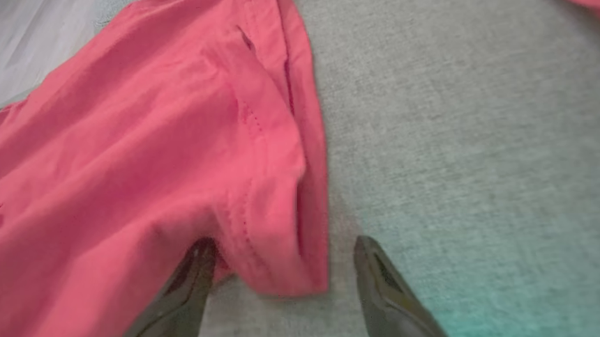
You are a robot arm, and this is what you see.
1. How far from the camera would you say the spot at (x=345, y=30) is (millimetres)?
Depth: 169 mm.
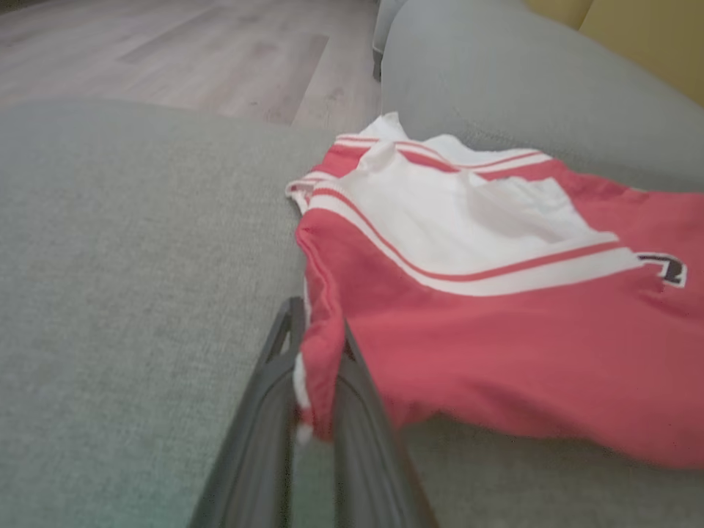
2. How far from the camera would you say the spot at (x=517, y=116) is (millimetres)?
Depth: 474 mm.
